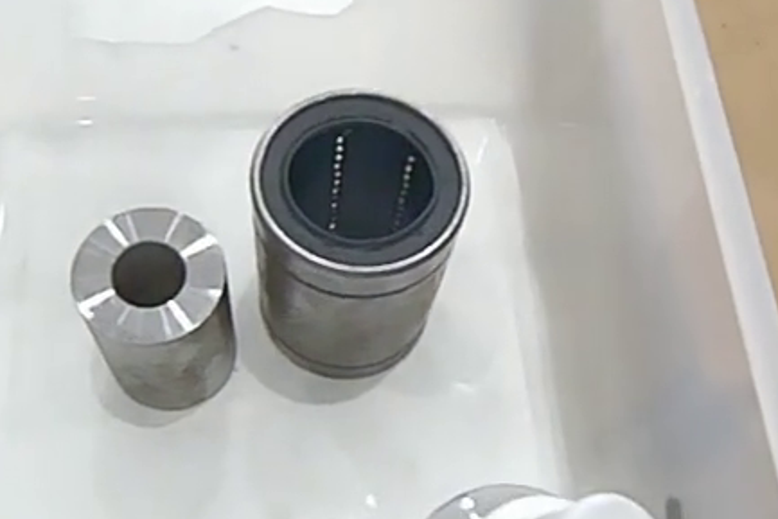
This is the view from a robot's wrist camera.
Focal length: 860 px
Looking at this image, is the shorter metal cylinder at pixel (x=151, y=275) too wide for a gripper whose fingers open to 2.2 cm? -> Yes
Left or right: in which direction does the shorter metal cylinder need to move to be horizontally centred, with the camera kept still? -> Right
